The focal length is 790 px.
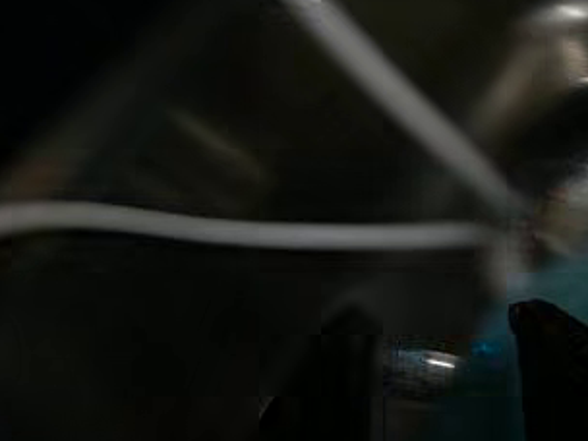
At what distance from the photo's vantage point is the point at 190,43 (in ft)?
1.120

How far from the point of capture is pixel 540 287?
0.309 m

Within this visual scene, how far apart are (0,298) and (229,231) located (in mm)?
90

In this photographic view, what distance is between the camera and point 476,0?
0.445 metres

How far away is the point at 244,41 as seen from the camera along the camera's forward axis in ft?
1.153

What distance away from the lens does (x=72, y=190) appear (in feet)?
1.044

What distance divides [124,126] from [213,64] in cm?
4.6

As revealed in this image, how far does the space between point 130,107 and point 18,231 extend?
68 mm

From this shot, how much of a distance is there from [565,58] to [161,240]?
292mm

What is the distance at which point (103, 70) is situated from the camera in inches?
13.27

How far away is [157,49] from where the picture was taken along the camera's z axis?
0.339m

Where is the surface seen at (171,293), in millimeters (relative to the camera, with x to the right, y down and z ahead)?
(-49, 29, 329)

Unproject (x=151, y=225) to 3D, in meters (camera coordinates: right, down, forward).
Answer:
(-0.055, 0.002, 0.319)

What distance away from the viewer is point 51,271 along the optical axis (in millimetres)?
308

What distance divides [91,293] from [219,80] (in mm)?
105

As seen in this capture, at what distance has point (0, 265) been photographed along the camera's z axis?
0.301m

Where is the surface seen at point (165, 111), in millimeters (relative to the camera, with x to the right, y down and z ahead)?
(-53, -45, 339)
